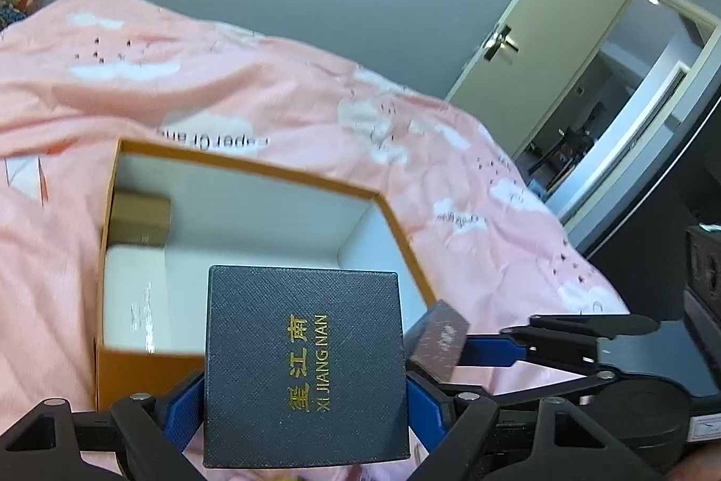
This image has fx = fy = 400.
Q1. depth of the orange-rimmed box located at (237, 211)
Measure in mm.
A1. Roughly 412 mm.

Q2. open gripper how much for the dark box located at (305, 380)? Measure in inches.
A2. 2.6 in

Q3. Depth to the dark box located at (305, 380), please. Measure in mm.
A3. Depth: 125 mm.

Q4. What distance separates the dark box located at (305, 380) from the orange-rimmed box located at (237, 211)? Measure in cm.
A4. It comes to 31.5 cm.

